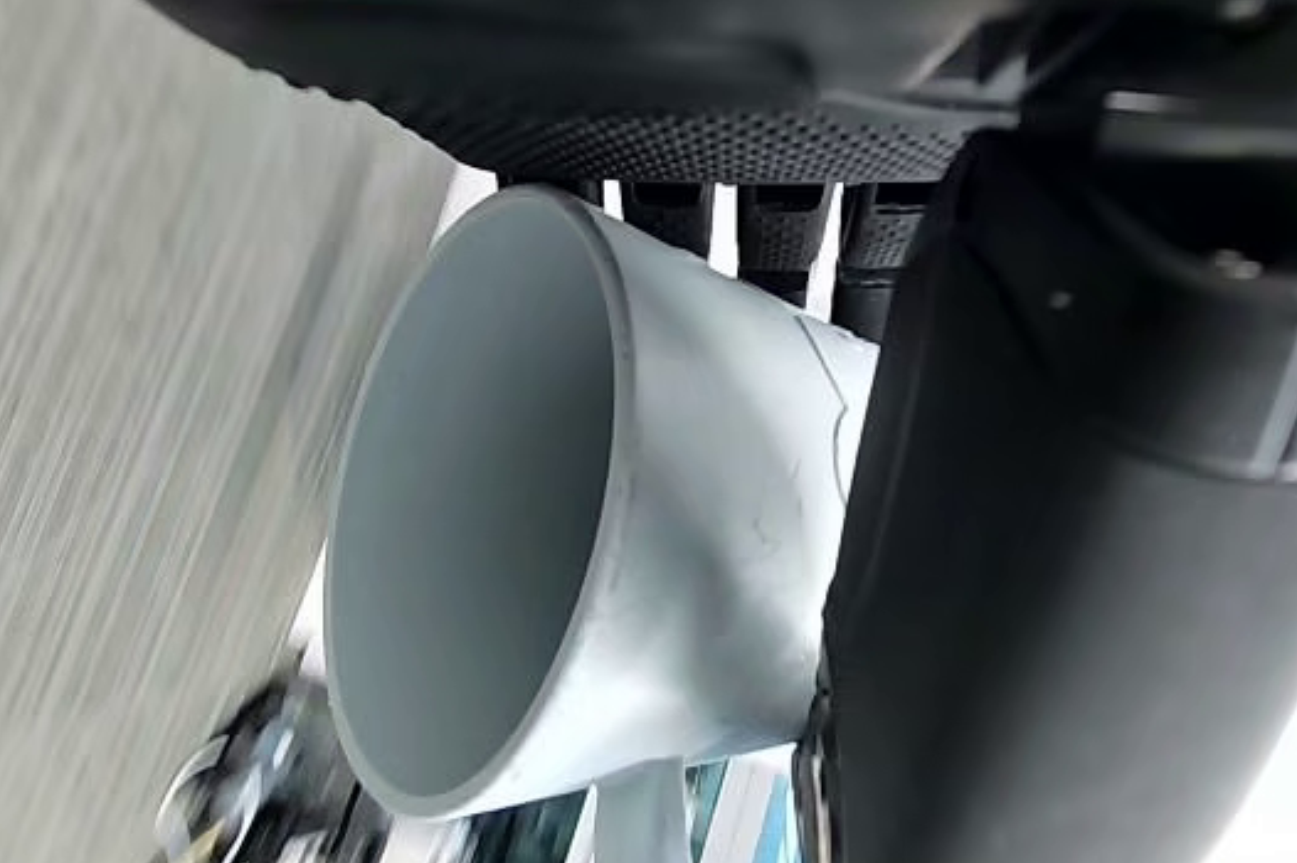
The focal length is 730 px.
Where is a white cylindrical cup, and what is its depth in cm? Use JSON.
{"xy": [634, 533], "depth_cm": 7.1}
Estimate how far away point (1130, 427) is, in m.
0.04
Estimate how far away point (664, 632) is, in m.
0.08
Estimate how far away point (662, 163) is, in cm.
8.9
